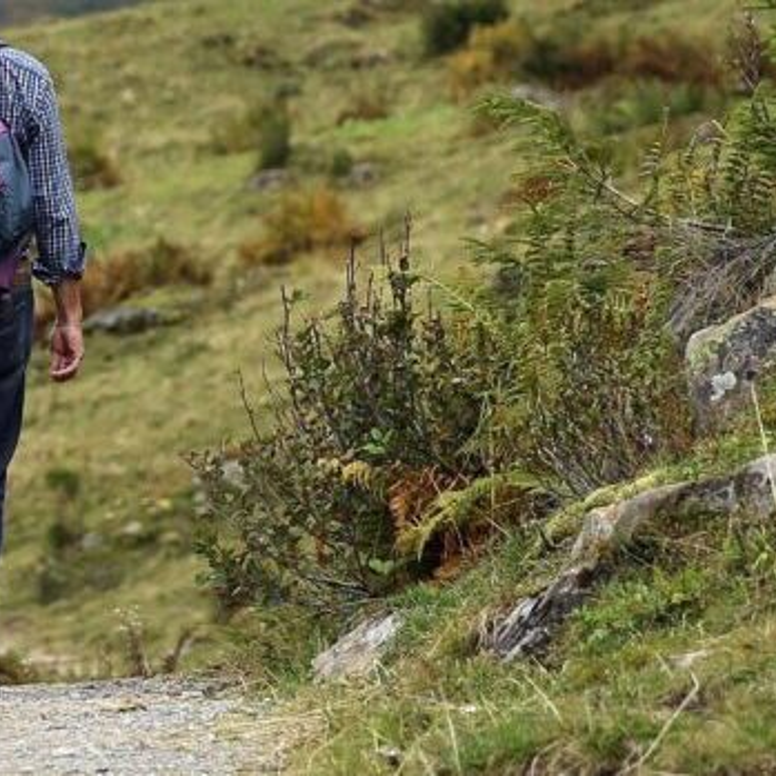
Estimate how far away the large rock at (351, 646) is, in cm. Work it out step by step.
Opposite edges: (315, 679), (404, 620)
Real size ≈ 32.3 cm
Size in pixels = √((404 − 315)² + (679 − 620)²) = 107 px
Focal length ≈ 4560 px
Depth = focal length × real size / size in pixels = 4560 × 32.3 / 107 = 1376.5 cm
